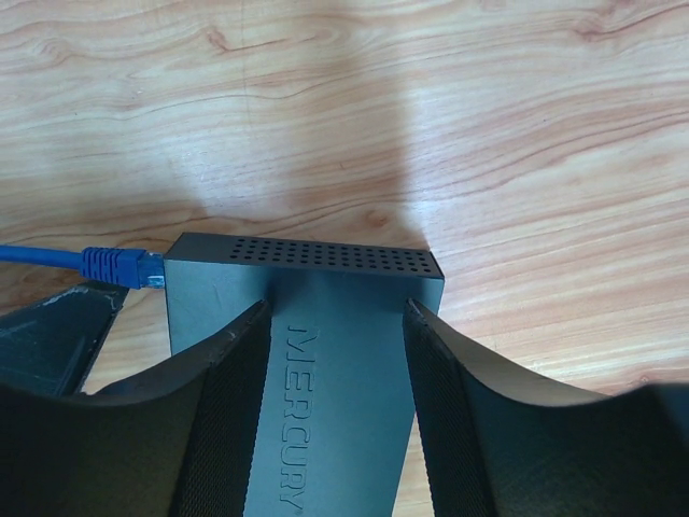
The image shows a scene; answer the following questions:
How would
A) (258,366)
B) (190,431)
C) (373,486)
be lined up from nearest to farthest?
1. (190,431)
2. (258,366)
3. (373,486)

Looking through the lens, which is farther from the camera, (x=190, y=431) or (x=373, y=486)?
(x=373, y=486)

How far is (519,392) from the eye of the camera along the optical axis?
2.79 inches

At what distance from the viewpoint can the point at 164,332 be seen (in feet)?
0.60

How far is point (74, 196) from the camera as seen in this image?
0.16 m

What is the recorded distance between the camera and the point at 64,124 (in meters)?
0.15

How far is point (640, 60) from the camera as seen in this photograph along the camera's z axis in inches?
5.59

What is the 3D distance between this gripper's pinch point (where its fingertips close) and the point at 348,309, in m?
0.005

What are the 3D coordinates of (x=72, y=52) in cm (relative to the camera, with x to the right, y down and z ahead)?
(-8.9, -6.8, 13.7)

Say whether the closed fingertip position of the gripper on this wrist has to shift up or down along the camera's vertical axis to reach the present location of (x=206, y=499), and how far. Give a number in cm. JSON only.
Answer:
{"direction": "down", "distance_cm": 2.7}

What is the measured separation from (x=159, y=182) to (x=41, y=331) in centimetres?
6.6

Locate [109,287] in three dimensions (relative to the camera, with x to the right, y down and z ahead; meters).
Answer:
(-0.092, 0.012, 0.164)

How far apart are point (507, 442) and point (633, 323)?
0.17 metres

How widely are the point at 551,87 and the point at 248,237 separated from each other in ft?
0.40

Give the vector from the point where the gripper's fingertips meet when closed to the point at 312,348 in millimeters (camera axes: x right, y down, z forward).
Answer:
(-9, 15, 9)

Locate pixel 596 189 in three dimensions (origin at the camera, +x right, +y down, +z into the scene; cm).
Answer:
(10.0, -2.6, 16.1)

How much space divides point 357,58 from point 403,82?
1.7 centimetres

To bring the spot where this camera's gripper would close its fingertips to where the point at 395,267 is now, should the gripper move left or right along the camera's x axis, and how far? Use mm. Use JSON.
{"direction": "right", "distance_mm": 21}

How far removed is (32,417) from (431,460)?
0.10m

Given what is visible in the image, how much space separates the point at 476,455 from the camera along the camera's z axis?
0.07m

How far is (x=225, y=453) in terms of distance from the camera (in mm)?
91

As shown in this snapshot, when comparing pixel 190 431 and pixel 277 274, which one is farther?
pixel 277 274

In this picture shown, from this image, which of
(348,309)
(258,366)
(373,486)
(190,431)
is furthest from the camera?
(373,486)

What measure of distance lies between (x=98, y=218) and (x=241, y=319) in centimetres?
8.1

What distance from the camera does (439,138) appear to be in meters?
0.15

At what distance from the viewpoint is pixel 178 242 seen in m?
0.15

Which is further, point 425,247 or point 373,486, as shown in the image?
point 373,486
